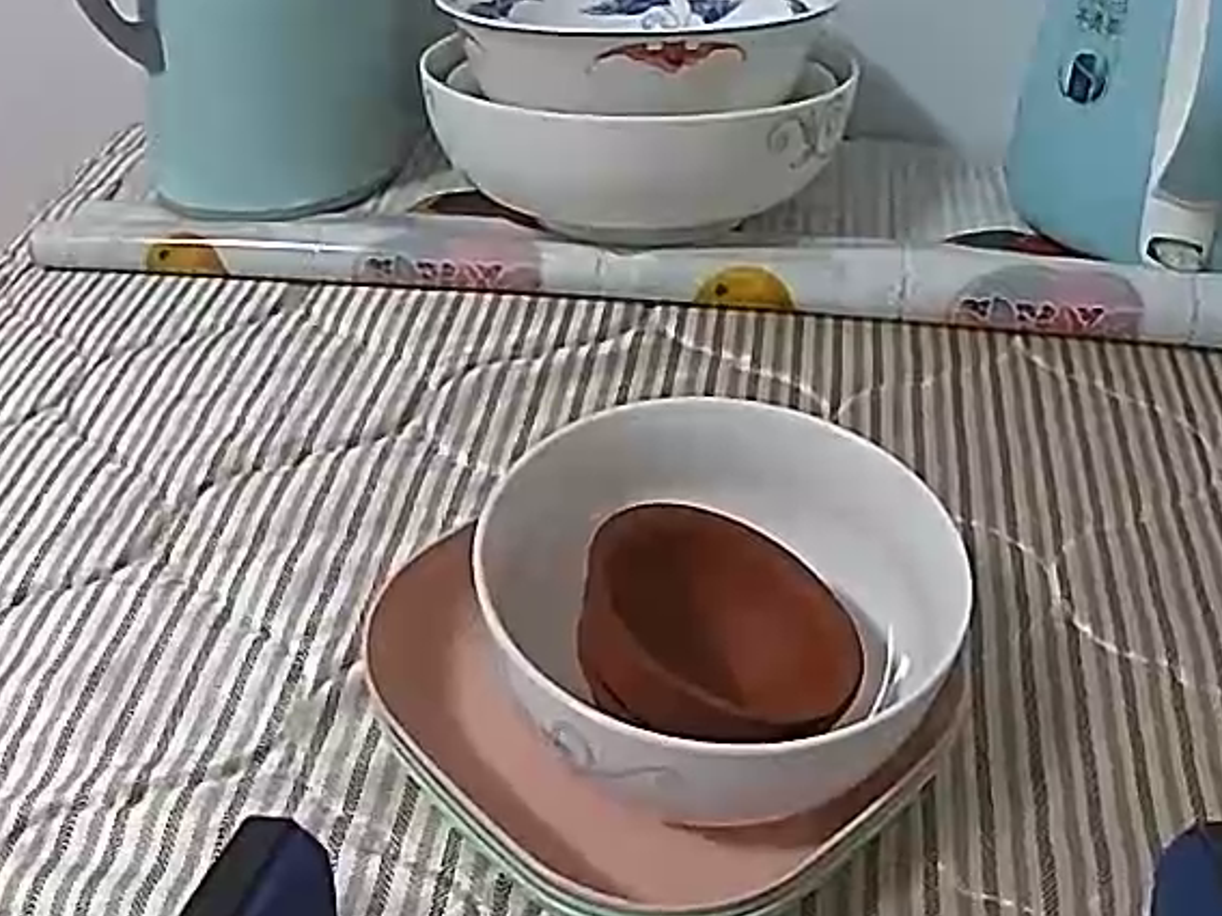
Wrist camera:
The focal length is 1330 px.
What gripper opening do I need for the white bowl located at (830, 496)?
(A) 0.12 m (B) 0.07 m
(A)
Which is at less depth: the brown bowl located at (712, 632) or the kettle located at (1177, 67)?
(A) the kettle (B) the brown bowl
(B)
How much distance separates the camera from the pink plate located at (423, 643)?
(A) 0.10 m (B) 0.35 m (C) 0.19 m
(B)
